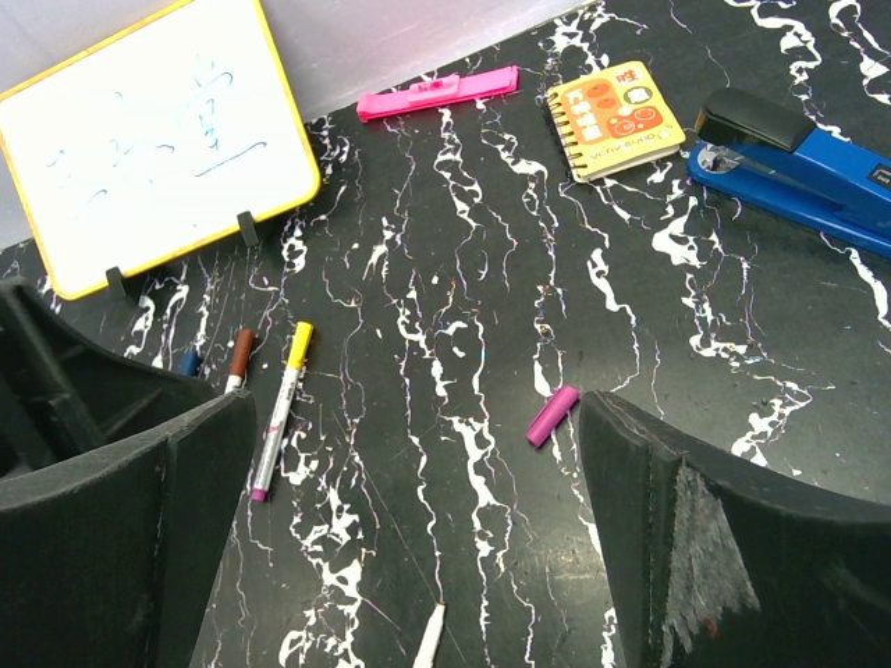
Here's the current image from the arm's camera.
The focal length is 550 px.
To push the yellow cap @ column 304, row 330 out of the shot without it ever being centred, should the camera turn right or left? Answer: Right
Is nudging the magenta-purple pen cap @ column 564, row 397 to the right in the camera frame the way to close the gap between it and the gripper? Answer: No
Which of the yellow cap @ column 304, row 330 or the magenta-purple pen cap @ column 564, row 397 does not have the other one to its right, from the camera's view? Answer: The magenta-purple pen cap
